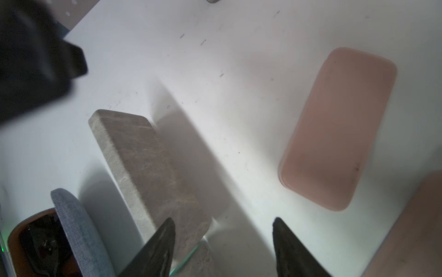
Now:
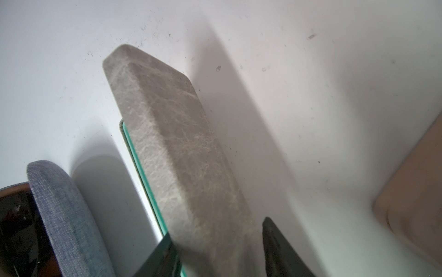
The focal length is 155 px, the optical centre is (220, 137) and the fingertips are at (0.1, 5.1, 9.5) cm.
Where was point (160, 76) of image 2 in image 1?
[119, 121]
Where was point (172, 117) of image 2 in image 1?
[125, 140]
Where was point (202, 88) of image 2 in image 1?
[159, 120]
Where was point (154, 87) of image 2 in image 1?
[115, 127]
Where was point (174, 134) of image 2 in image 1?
[125, 148]
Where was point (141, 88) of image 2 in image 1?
[106, 129]
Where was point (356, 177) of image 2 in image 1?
[264, 157]
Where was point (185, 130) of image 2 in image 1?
[134, 146]
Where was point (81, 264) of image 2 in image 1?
[85, 248]
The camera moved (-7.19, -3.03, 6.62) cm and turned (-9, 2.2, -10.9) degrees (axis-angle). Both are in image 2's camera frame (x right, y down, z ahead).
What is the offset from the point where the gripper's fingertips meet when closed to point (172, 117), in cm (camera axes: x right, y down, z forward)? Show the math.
In image 1: (125, 140)
Lens distortion: small
Corrected for the turn = (125, 140) rotated by (9, -2.2, 10.9) degrees = (118, 96)
Parallax in x = 118 - 172 = -54 px
Pixels from centre = 118 - 220 = -102 px
Depth = (focal length · move right - pixels from centre · move ahead) / parallax = (155 · (-7.19) - (-102) · 6.62) / (-54) = (-1114.45 - (-675.24)) / (-54) = -439.21 / (-54) = 8.1 cm
Right of the camera = (x - centre x) · depth / focal length = (172 - 220) · 8.1 / 155 = -2.5 cm
Down from the camera = (y - centre y) · depth / focal length = (117 - 137) · 8.1 / 155 = -1.0 cm
From the fingertips = (right, down, depth) - fingertips = (-2.5, -1.0, 8.1) - (0.1, 5.1, 9.5) = (-2.6, -6.1, -1.4) cm
Between the fingers? no
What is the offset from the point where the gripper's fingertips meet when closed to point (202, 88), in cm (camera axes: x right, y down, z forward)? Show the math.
In image 1: (159, 120)
Lens distortion: small
Corrected for the turn = (159, 120) rotated by (9, -2.2, 10.9) degrees = (157, 82)
Parallax in x = 157 - 202 = -45 px
Pixels from centre = 157 - 220 = -63 px
Depth = (focal length · move right - pixels from centre · move ahead) / parallax = (155 · (-7.19) - (-63) · 6.62) / (-45) = (-1114.45 - (-417.06)) / (-45) = -697.39 / (-45) = 15.5 cm
Right of the camera ≈ -1.8 cm
Down from the camera ≈ -4.6 cm
From the fingertips = (right, down, depth) - fingertips = (-1.8, -4.6, 15.5) - (0.1, 5.1, 9.5) = (-1.9, -9.7, 6.0) cm
Between the fingers? no
